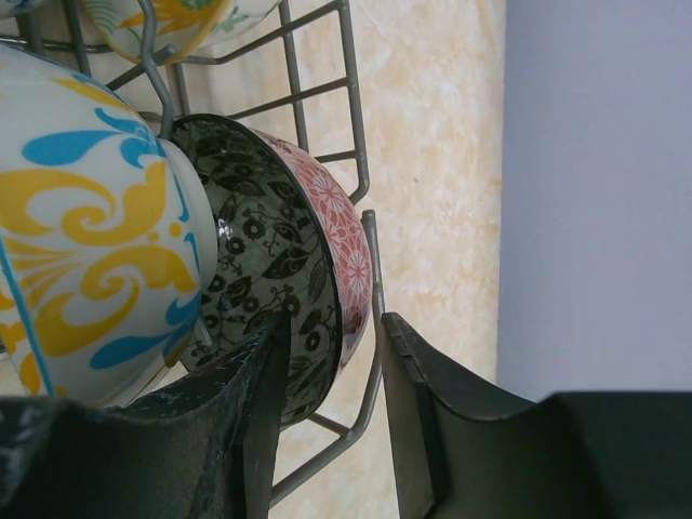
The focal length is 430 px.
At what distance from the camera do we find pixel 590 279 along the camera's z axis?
0.469 metres

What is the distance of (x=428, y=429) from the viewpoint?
2.85 inches

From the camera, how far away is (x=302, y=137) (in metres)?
0.225

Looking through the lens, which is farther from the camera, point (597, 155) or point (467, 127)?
point (597, 155)

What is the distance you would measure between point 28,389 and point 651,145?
52.7 centimetres

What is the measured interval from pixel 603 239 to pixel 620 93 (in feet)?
0.506

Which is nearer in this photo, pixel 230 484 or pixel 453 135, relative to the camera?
pixel 230 484

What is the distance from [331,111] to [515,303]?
0.343m

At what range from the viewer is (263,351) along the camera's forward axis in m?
0.107

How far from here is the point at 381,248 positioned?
33.3 centimetres

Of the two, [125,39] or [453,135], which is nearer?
[125,39]

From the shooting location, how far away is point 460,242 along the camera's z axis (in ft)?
1.379

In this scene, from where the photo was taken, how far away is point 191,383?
8.6cm

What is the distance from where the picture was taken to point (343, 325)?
0.126m

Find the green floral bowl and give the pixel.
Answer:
(270,249)

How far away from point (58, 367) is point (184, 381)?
0.023 meters

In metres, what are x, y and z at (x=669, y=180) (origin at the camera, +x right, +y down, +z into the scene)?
(0.323, -0.083, 0.417)

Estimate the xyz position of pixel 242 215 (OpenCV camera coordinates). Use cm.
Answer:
(-4.6, -2.1, 18.8)
